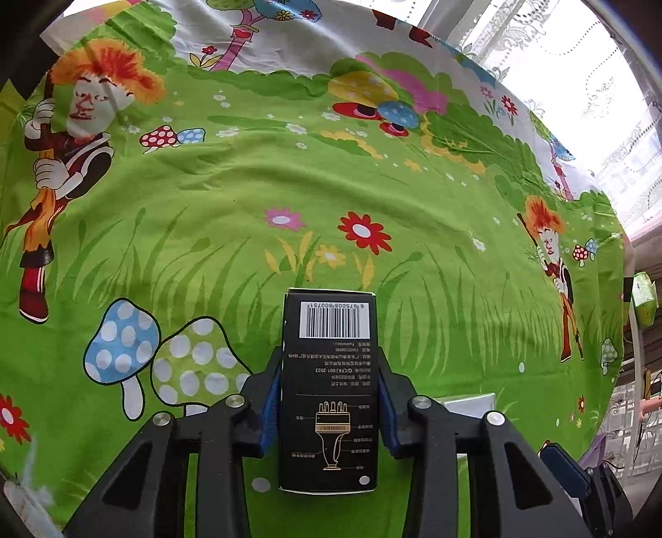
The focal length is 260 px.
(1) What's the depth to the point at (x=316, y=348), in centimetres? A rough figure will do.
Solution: About 10 centimetres.
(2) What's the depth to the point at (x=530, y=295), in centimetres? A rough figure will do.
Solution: About 22 centimetres.
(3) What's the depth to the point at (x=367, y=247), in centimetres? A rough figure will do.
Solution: About 17 centimetres.
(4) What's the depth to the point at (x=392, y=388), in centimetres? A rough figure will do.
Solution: About 9 centimetres.
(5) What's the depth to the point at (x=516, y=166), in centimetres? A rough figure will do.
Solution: About 29 centimetres.
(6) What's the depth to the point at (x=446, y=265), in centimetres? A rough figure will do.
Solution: About 19 centimetres.
